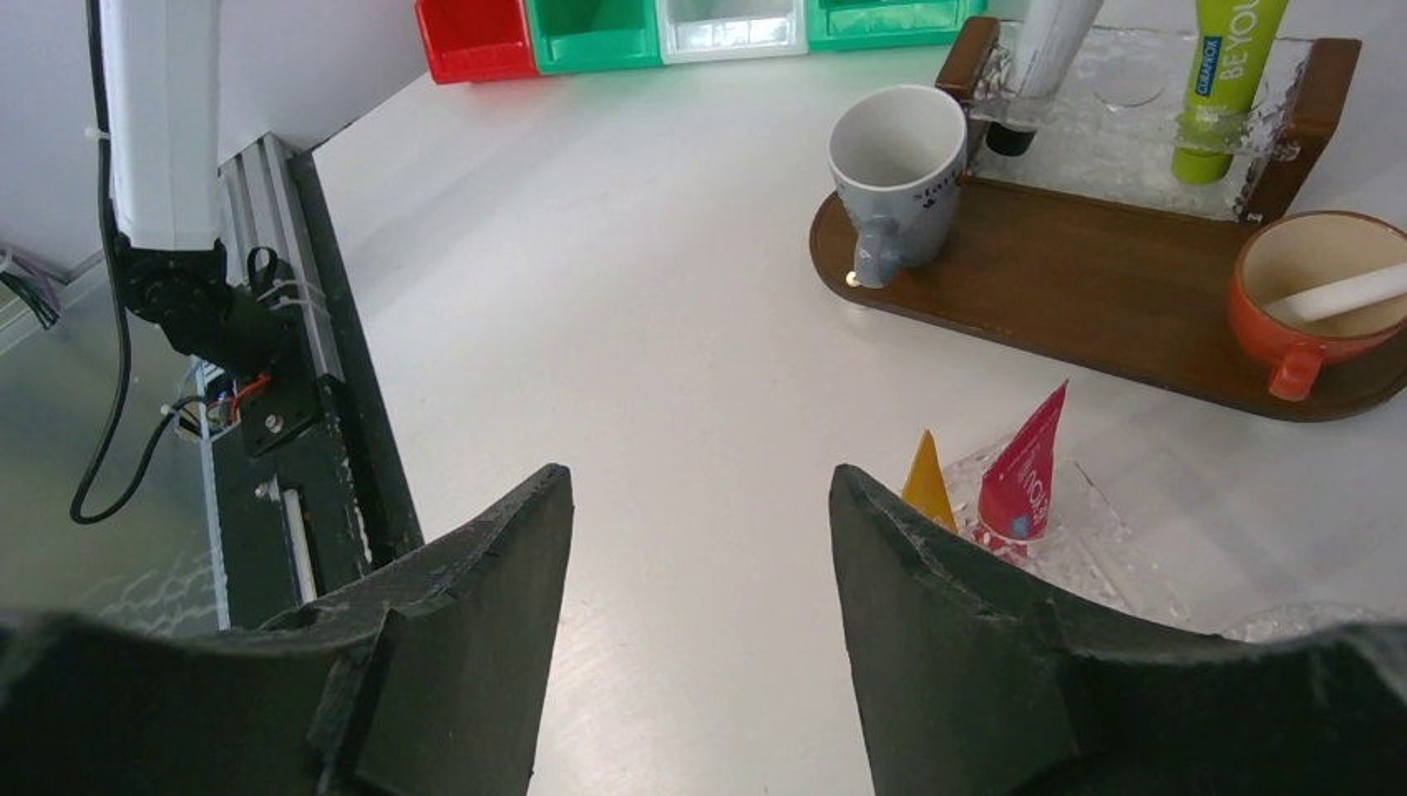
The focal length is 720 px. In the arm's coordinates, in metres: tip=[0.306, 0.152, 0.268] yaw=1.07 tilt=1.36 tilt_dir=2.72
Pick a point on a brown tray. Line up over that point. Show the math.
Brown tray: at (1077, 277)
Going straight down, the gripper lands at: (875, 637)
Offset right in the picture ≈ 0.132 m
Offset up in the picture ≈ 0.178 m
Picture right, in the arm's axes = (cos(yaw), sin(yaw)) = (cos(1.07), sin(1.07)) = (0.480, 0.877)
Picture up, in the arm's axes = (-sin(yaw), cos(yaw)) = (-0.877, 0.480)
Move = offset right × picture right + offset up × picture up = 0.132 × (0.480, 0.877) + 0.178 × (-0.877, 0.480) = (-0.093, 0.201) m
Goal = tip + move = (0.306, 0.152) + (-0.093, 0.201) = (0.213, 0.353) m
Distance to move = √((-0.093)² + 0.201²) = 0.221 m
Already lined up (within 0.02 m)? 0.221 ≥ 0.02, so no
